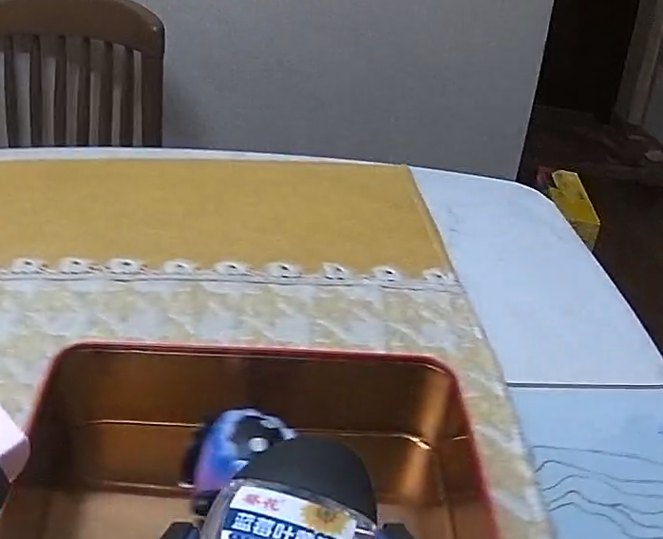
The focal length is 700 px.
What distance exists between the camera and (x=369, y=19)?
123.9cm

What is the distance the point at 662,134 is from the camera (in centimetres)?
278.4

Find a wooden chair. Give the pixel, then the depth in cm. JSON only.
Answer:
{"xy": [65, 73], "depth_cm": 116.9}

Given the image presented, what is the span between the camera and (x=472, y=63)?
130.4 cm

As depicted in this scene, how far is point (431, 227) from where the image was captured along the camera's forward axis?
1.789 feet

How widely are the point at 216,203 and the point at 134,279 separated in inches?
4.49

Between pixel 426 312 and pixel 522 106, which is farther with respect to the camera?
pixel 522 106

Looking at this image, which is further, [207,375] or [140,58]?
[140,58]

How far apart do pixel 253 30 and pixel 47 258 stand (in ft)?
2.86

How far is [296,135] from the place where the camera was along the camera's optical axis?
1350mm

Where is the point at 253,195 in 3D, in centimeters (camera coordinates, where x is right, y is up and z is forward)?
(-6.2, 6.0, 56.2)

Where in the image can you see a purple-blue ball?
[236,439]

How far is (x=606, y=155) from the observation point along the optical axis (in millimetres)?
2659

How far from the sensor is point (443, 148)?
1.40 m

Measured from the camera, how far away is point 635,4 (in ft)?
9.19

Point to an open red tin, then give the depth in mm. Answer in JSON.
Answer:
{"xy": [250, 358], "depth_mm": 317}

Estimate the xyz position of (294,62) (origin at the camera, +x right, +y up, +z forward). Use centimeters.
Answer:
(-6.3, 38.4, 127.1)

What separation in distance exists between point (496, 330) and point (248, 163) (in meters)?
0.27

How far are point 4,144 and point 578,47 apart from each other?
2477mm

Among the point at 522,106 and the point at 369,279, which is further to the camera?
the point at 522,106
